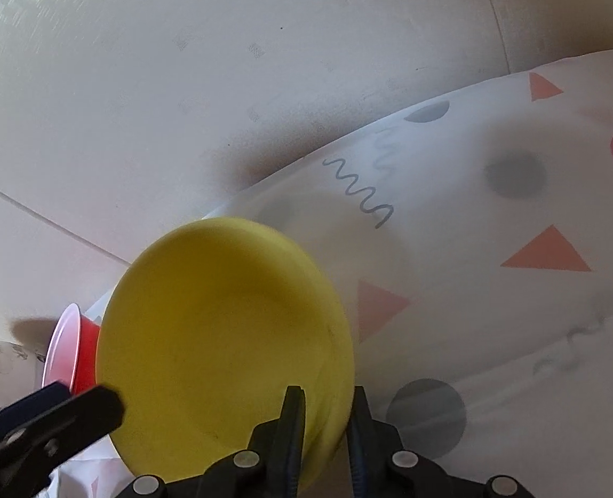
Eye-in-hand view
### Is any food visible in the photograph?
No, there is no food visible in the photograph.

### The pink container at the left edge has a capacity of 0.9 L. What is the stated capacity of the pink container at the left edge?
0.9 L

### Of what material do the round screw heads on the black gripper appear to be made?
Metal

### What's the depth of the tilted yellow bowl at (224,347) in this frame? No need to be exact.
0.15 metres

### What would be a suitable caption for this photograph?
A tilted yellow bowl on a patterned covering

